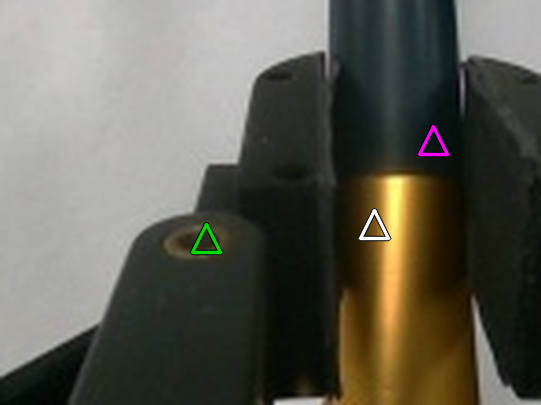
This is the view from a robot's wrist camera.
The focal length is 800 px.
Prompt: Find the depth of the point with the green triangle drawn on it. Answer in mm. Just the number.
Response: 75

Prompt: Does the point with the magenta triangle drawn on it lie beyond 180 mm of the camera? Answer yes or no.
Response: No.

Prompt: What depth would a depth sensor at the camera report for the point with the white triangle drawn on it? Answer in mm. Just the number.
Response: 91

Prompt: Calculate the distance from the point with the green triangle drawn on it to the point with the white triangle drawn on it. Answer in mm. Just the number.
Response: 23

